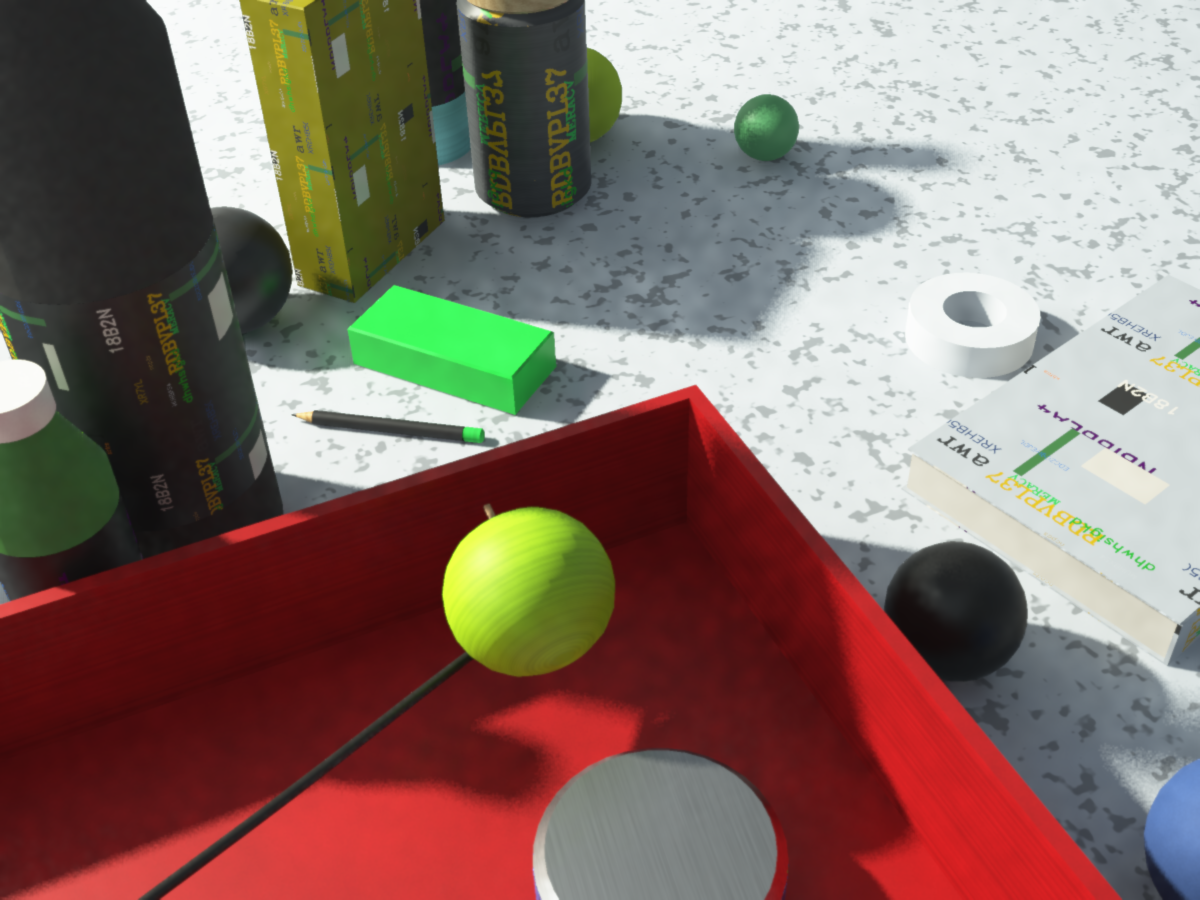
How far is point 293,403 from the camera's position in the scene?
0.703 meters

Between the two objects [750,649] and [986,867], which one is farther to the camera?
[750,649]

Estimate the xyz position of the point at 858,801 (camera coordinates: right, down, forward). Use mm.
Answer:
(95, 129, 517)

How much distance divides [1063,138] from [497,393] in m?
0.426

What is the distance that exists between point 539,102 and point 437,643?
1.097 feet

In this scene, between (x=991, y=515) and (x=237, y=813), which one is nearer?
(x=237, y=813)

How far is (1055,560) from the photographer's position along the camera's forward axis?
59.0cm

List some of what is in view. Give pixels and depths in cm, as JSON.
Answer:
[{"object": "pen", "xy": [393, 425], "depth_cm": 67.9}, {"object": "book", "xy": [1091, 470], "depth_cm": 61.4}]

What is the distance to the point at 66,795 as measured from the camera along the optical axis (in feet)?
1.732

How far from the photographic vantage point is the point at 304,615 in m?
0.562

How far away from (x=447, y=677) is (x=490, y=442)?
196 mm

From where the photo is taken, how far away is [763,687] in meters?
0.557

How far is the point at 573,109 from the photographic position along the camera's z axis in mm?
787

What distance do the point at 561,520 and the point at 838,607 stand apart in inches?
4.18

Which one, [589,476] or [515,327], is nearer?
[589,476]

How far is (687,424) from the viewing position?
59.0 centimetres

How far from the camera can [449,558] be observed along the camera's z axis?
57.8 centimetres

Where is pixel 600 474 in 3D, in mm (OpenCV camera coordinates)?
(0, 10, 586)
